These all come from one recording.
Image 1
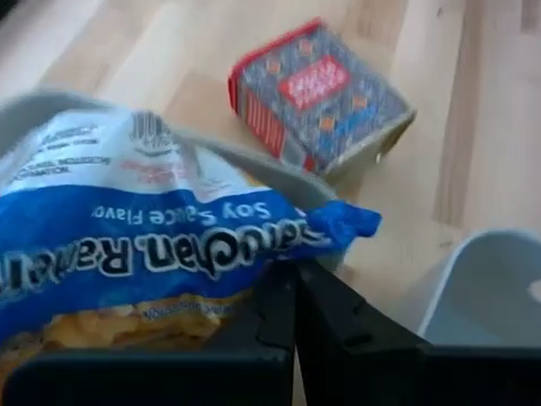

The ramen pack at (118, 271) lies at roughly ninety-one millimetres from the camera.
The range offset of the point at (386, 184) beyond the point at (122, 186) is one hundred twenty-seven millimetres.
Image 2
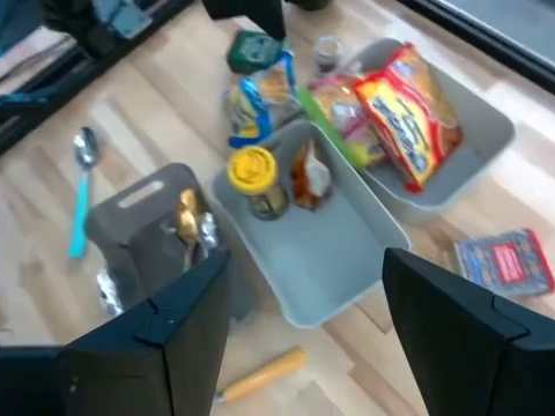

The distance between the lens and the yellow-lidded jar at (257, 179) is three hundred sixty-seven millimetres.
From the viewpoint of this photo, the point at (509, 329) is sixty-one millimetres away.
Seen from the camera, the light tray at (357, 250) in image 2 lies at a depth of four hundred thirty-four millimetres.
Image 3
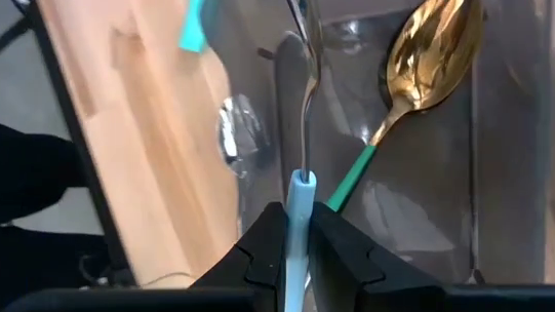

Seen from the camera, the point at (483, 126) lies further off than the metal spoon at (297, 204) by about ninety-seven millimetres.
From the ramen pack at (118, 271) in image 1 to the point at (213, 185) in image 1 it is thirty-four millimetres.
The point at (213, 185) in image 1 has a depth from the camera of one hundred two millimetres.
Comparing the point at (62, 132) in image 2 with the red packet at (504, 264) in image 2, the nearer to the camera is the red packet at (504, 264) in image 2.
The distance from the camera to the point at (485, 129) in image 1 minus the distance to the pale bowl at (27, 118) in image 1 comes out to one hundred ten millimetres.
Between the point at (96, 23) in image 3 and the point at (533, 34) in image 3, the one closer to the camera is the point at (533, 34) in image 3.
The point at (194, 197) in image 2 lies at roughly four hundred fifty-eight millimetres from the camera.
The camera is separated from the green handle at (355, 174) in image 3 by two hundred sixteen millimetres.
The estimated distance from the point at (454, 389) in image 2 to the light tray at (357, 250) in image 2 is three hundred sixty-six millimetres.
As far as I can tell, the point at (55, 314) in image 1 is eighty-nine millimetres from the camera.
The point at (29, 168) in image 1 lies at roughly ninety-five millimetres from the camera.
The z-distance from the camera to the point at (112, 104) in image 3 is two hundred ninety-one millimetres.
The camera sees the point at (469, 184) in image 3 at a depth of one hundred ninety-six millimetres.
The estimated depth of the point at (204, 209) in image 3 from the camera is two hundred sixty-eight millimetres.
